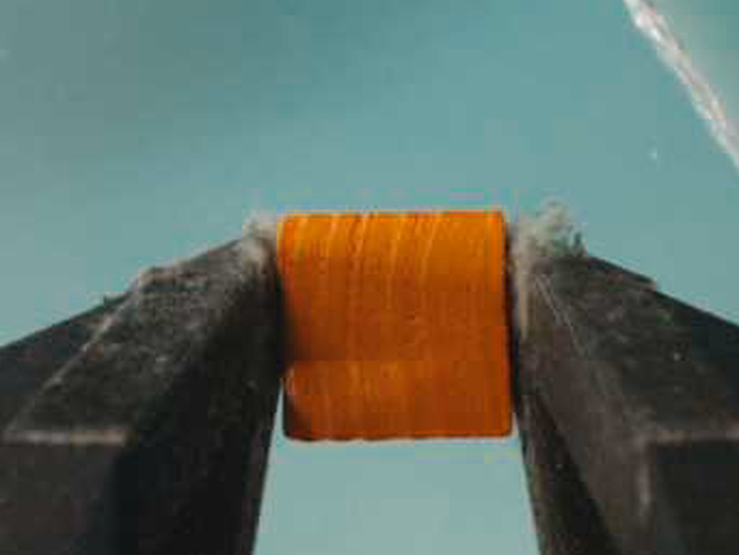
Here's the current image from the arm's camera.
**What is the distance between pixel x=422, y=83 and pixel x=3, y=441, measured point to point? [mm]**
215 millimeters.

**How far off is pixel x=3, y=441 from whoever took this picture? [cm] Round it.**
9 centimeters.

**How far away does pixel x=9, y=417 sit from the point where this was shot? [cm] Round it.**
9 centimeters.

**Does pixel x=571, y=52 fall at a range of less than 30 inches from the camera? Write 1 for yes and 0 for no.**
1

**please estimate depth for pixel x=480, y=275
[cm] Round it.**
14 centimeters.

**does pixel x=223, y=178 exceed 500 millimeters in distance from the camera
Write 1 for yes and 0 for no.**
0

